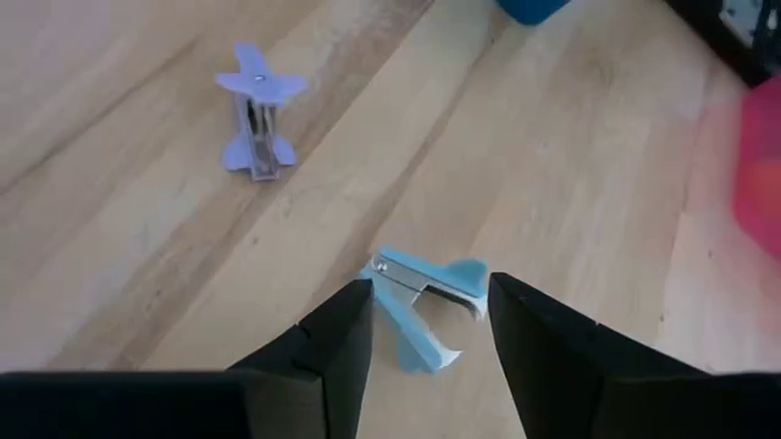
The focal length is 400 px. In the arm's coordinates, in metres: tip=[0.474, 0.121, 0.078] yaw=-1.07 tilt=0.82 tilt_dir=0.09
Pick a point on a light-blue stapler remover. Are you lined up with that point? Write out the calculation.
Light-blue stapler remover: pixel (403, 274)
Where the gripper would land if lowered vertically: (348, 321)
Error right in the image ≈ 0.019 m
Error up in the image ≈ 0.019 m
Image right, in the arm's axes = (cos(yaw), sin(yaw)) = (cos(-1.07), sin(-1.07)) = (0.480, -0.877)
Image up, in the arm's axes = (-sin(yaw), cos(yaw)) = (0.877, 0.480)
Move = error right × image right + error up × image up = 0.019 × (0.480, -0.877) + 0.019 × (0.877, 0.480) = (0.026, -0.008) m
Goal = tip + move = (0.474, 0.121) + (0.026, -0.008) = (0.500, 0.113) m
Length of the move = √(0.026² + (-0.008)²) = 0.027 m
Lined up (within 0.02 m)? 0.027 ≥ 0.02, so no
